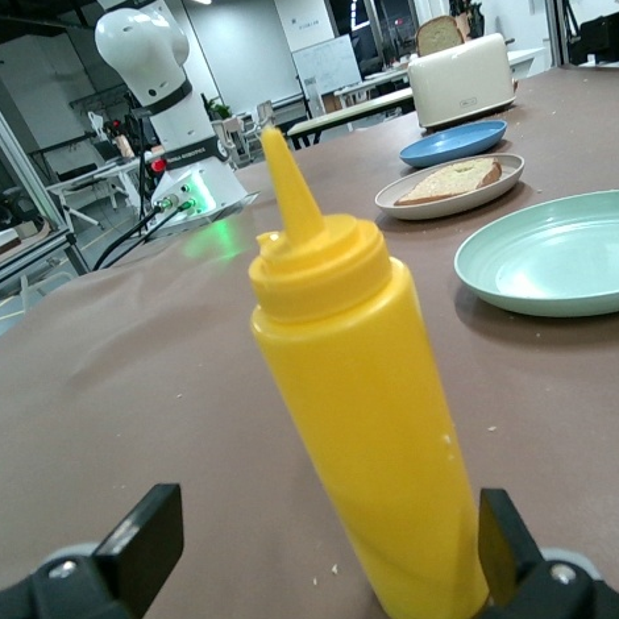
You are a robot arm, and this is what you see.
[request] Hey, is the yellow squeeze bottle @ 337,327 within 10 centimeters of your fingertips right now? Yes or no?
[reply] Yes.
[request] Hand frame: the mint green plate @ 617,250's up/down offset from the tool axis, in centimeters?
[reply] 8.1 up
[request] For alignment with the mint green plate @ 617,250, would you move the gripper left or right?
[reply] right
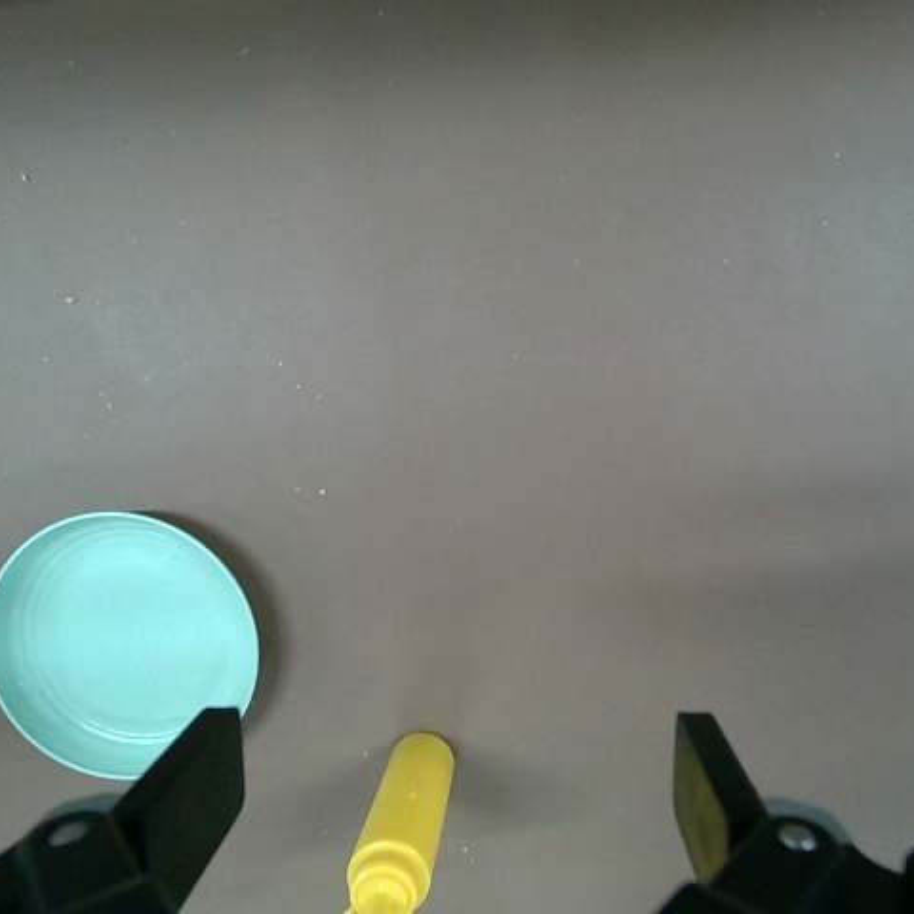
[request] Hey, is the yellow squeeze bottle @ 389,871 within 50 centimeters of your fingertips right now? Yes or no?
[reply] Yes.
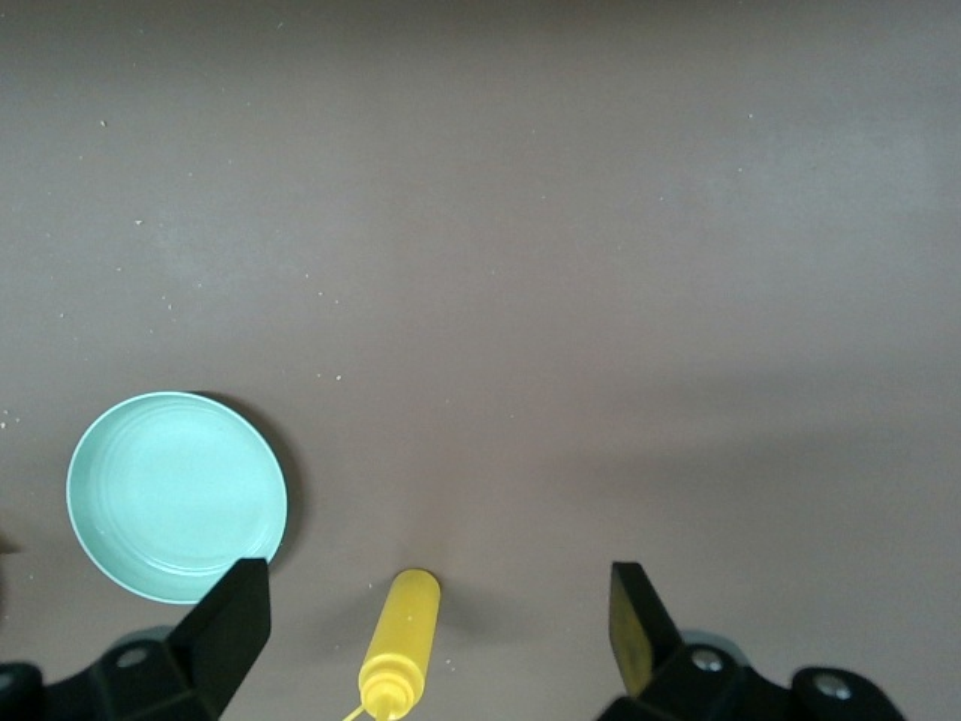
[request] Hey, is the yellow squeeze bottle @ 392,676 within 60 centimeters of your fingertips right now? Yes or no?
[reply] Yes.
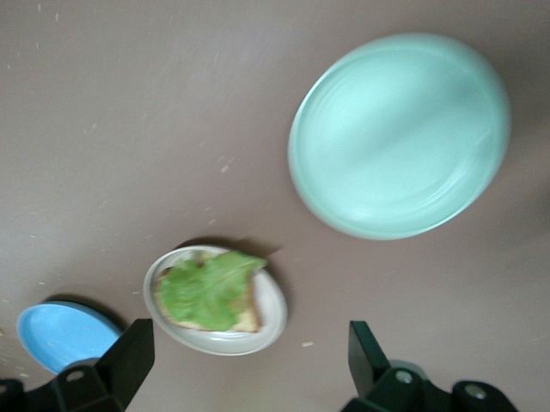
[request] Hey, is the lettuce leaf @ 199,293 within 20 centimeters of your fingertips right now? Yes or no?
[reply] No.
